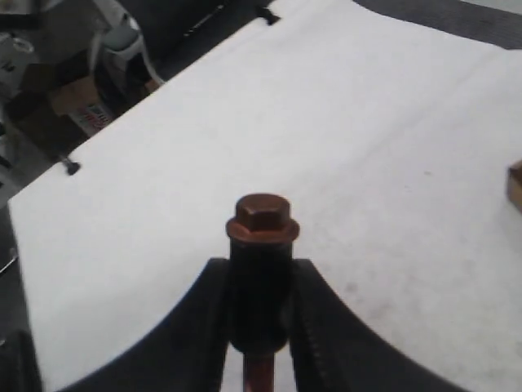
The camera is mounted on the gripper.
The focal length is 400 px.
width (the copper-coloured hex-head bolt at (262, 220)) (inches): 0.7
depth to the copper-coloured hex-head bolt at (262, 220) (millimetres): 104
